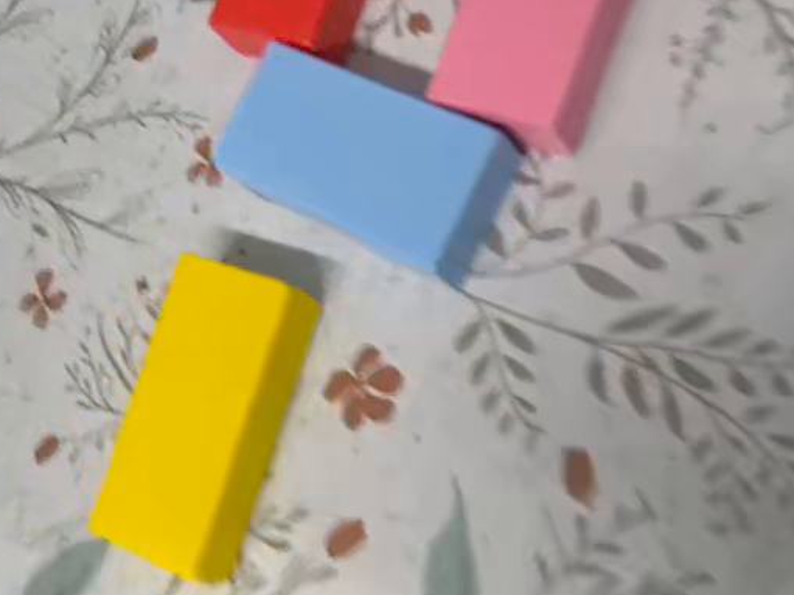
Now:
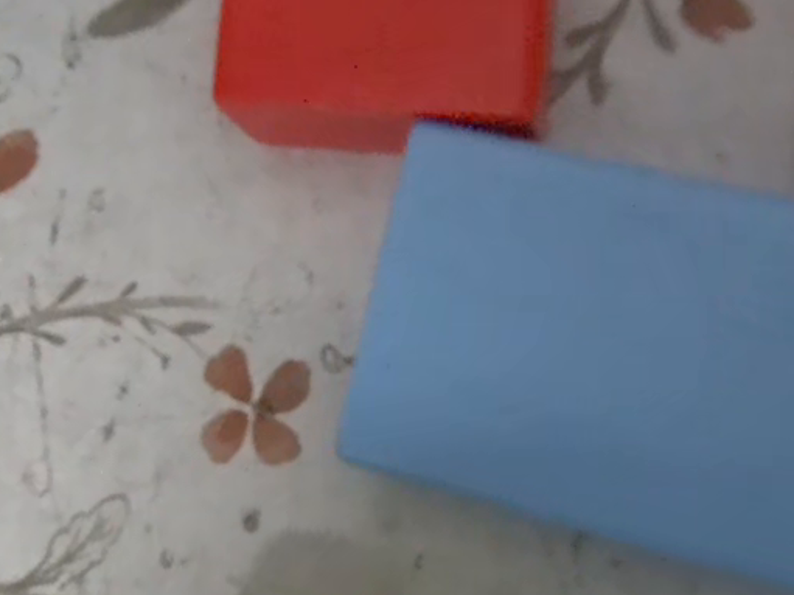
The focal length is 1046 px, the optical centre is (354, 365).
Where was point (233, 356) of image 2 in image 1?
[207, 140]
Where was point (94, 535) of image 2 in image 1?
[136, 206]
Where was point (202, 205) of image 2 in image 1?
[212, 76]
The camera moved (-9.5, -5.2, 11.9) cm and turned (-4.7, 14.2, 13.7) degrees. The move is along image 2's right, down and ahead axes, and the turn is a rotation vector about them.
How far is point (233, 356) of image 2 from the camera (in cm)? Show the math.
Same point in image 1: (207, 140)
Lens distortion: small, but non-square pixels can throw off triangulation
Depth by eye ≈ 10.9 cm
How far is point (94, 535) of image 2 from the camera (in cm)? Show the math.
Same point in image 1: (136, 206)
Lens distortion: small, but non-square pixels can throw off triangulation
Depth by eye ≈ 11.1 cm
